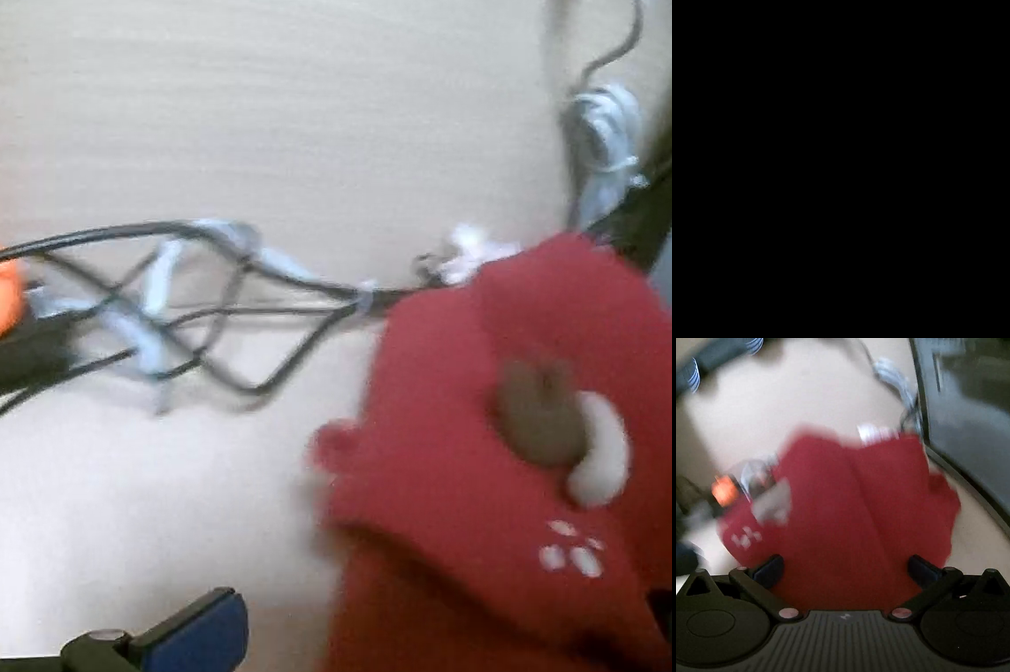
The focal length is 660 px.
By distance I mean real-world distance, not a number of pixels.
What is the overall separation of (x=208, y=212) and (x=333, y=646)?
0.824 ft

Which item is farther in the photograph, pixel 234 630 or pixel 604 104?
pixel 604 104

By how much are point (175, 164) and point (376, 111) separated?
0.395ft

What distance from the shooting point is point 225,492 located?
11.35 inches

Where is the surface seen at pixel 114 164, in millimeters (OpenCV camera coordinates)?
(-117, -91, 329)

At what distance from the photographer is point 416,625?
190mm

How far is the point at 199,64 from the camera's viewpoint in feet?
1.046

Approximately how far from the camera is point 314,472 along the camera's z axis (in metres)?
0.312

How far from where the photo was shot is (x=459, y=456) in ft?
0.633

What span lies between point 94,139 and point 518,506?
269mm

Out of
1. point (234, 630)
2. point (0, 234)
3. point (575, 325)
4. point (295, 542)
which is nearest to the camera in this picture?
point (234, 630)

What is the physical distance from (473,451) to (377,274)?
0.265 meters

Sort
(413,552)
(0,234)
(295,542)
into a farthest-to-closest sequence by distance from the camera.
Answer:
(0,234)
(295,542)
(413,552)

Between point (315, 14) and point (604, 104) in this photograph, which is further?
point (604, 104)

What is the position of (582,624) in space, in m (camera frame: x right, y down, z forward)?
(0.068, 0.080, 0.165)

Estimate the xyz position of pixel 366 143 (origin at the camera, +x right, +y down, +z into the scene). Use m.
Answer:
(0.015, -0.116, 0.391)

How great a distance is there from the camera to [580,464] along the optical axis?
0.196 meters

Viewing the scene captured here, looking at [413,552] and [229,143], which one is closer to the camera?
[413,552]

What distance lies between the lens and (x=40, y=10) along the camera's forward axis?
0.864 ft

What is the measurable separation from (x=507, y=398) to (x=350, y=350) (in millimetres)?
202

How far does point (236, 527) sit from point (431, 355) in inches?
4.46

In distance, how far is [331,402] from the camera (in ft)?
1.185

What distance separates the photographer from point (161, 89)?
0.317 metres
